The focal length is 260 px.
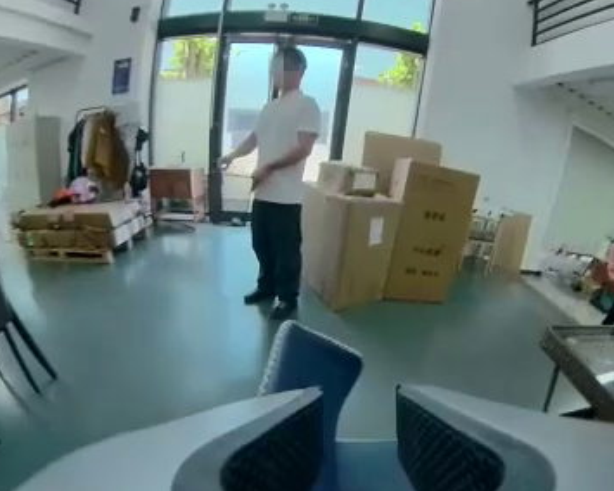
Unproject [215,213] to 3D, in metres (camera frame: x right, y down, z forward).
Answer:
(-1.377, -0.484, 3.931)

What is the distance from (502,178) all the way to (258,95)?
368.6 cm

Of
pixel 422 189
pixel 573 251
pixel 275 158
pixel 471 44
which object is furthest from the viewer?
pixel 573 251

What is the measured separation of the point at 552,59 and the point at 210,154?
15.250ft

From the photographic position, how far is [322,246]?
6.391 feet

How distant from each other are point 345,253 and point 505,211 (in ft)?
8.723

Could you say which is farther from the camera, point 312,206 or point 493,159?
point 493,159

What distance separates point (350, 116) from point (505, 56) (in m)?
2.416

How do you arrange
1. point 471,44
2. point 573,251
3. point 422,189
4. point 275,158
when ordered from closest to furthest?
point 275,158 < point 422,189 < point 471,44 < point 573,251

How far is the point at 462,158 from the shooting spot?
123.12 inches

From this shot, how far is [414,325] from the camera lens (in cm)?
175.7

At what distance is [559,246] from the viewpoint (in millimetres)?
3362

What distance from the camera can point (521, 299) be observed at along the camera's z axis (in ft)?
7.451

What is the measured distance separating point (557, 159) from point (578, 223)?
4.479 ft

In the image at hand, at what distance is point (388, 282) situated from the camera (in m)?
2.034

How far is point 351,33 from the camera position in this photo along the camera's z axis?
2.961 meters

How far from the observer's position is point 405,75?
3.148 m

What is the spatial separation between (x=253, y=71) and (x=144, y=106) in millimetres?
1617

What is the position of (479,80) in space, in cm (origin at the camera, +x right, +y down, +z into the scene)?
(222.3, -231.8, 276.3)

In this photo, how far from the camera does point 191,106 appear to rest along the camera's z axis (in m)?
3.519

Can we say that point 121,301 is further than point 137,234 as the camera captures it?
No

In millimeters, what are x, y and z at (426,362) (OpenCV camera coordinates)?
(719, 723, 1400)

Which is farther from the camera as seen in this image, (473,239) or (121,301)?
(473,239)
